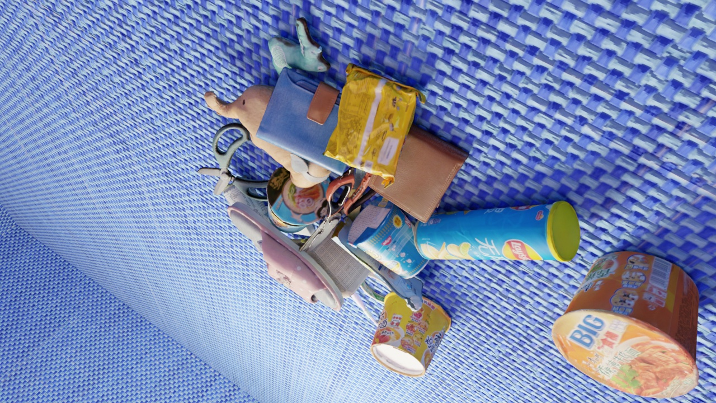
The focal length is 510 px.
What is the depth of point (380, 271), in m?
0.839
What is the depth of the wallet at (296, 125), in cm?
68.9
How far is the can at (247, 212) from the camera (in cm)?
100.8
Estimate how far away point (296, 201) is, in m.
0.825
